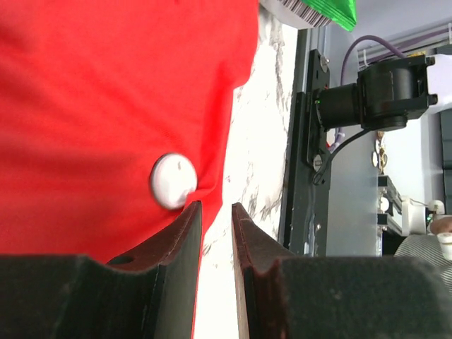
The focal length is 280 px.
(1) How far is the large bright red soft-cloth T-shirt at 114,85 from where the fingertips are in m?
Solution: 0.102 meters
